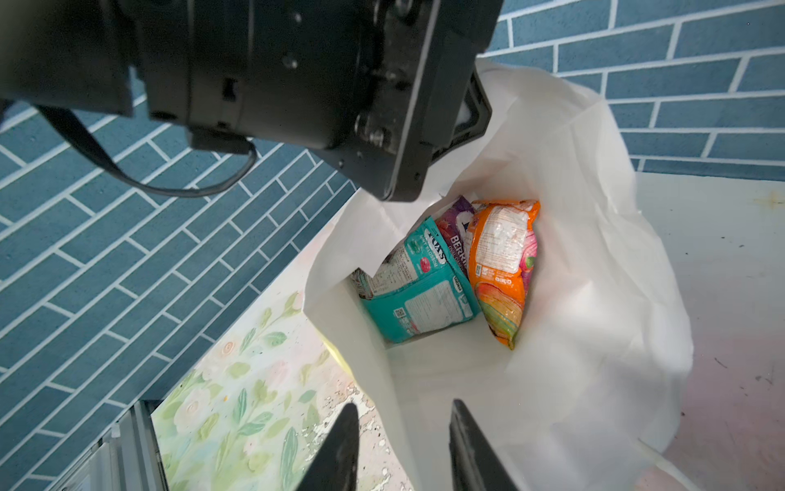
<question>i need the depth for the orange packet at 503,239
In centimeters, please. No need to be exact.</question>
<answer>Approximately 23cm</answer>
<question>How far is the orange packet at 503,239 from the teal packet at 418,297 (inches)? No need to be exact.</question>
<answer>Approximately 4in</answer>
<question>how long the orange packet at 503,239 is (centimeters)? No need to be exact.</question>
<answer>Approximately 12cm</answer>
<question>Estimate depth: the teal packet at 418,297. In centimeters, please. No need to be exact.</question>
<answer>Approximately 27cm</answer>
